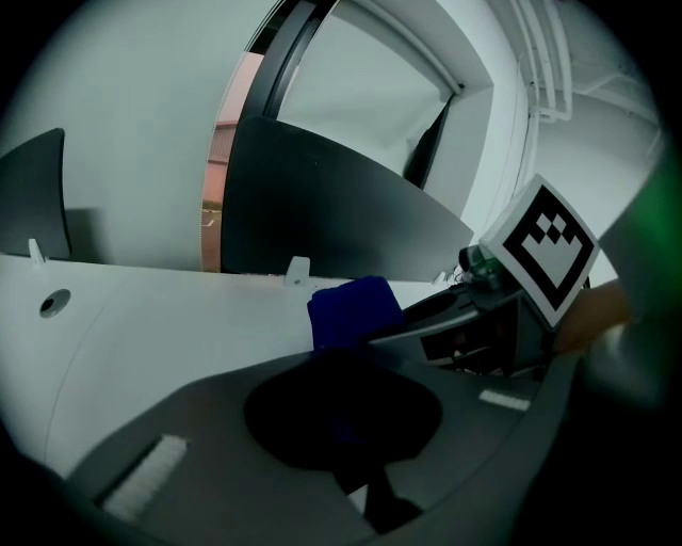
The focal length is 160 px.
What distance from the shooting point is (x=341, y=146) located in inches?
8.19

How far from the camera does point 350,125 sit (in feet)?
1.618

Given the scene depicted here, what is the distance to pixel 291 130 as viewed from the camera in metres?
0.171

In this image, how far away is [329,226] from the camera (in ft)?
0.905

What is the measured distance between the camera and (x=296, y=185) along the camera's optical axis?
8.50 inches

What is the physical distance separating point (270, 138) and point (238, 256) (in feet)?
0.586

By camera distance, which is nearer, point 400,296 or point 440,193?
point 400,296

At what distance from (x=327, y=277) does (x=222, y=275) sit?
21.5 centimetres

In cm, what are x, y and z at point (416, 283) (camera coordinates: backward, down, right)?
(-51.9, 4.0, 26.5)

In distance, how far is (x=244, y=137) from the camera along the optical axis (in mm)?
152

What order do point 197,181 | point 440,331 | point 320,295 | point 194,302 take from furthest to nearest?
1. point 197,181
2. point 194,302
3. point 320,295
4. point 440,331

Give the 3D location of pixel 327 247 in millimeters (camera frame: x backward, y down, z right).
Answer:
(-298, -44, -20)

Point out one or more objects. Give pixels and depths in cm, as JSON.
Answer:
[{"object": "cloth", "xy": [355, 309], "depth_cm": 13.8}]

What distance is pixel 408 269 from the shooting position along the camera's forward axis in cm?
45.3

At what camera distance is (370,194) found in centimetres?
27.3

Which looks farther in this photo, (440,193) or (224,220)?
(440,193)

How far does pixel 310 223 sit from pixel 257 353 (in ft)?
0.669

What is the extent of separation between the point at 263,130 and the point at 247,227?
136 millimetres
